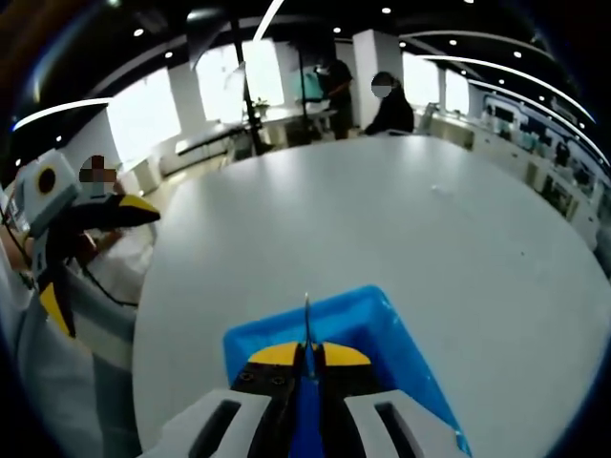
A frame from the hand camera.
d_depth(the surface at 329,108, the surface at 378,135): 377 mm.
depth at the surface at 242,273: 245 mm.
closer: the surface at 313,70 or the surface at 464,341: The surface at 464,341.
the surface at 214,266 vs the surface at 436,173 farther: The surface at 436,173.
